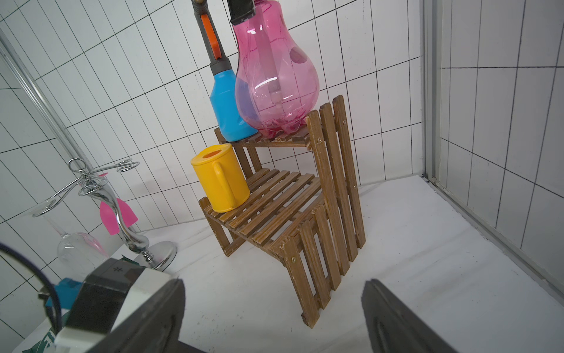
The pink sprayer seen at (277, 83) is offset from the blue sprayer seen at (236, 129), in the camera's directions, by 8.4 centimetres to the right, 3.6 centimetres up and 11.9 centimetres back.
Vertical direction of the yellow watering can seen at (214, 163) from the pink sprayer seen at (277, 83) in the frame: down
